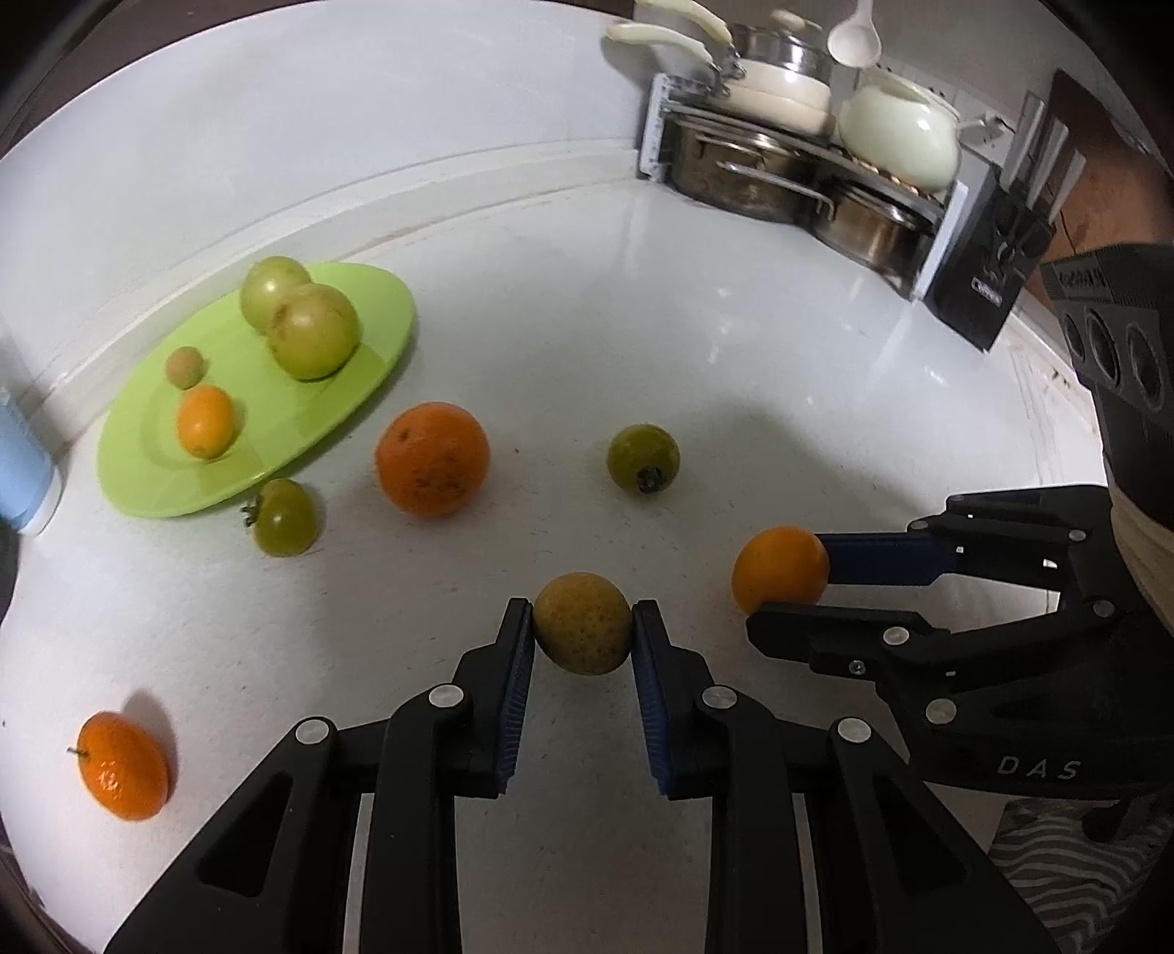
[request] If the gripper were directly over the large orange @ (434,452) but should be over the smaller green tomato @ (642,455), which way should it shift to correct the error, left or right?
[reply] Right.
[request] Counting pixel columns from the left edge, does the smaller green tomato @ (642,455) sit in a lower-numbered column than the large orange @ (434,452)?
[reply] No.
